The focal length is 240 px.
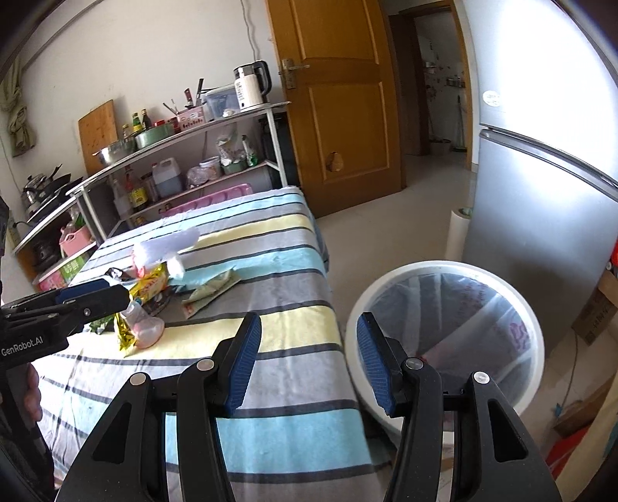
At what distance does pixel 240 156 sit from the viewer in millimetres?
1246

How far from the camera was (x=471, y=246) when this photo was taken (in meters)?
0.64

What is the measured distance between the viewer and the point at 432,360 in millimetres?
347

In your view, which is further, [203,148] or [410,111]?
[410,111]

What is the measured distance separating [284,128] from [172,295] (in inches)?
46.48

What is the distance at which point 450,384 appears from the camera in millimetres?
66

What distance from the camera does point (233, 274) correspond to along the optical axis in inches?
10.76

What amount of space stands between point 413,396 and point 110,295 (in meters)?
0.18

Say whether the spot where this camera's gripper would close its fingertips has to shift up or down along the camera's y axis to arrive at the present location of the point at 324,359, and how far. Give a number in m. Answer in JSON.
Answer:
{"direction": "down", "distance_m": 0.041}

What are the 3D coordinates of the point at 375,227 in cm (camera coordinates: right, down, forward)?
(37.6, -17.8, 127.8)

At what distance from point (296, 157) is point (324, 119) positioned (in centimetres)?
28.0

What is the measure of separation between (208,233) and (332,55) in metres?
1.26

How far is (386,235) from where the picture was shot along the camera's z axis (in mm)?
1201

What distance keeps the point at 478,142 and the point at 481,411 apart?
261.3cm

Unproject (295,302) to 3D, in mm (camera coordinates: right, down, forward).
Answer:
(-12, 42, 228)

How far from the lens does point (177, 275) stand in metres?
0.28

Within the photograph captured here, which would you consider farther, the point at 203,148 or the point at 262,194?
the point at 203,148

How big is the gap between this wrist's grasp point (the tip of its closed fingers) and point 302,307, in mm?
93

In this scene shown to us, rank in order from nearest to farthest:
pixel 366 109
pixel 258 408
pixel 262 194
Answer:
pixel 258 408 → pixel 262 194 → pixel 366 109

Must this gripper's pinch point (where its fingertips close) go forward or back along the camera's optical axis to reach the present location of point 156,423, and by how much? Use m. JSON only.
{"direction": "back", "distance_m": 0.079}

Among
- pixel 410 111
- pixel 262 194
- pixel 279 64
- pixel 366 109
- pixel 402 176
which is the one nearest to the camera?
pixel 262 194

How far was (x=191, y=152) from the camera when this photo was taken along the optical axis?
48.93 inches

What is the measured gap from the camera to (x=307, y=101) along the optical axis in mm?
1065

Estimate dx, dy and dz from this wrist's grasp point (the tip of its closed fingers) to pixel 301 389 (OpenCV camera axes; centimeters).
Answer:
(-0.5, 5.8, 2.6)

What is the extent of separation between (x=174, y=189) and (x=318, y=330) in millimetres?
1338

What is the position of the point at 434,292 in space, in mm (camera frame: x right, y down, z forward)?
(184, 48, 309)

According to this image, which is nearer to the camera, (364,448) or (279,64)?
(364,448)
